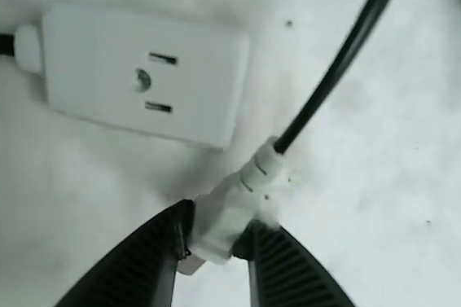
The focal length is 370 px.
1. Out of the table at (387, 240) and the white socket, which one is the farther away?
the table
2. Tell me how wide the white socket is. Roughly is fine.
28mm
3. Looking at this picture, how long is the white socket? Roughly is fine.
56mm
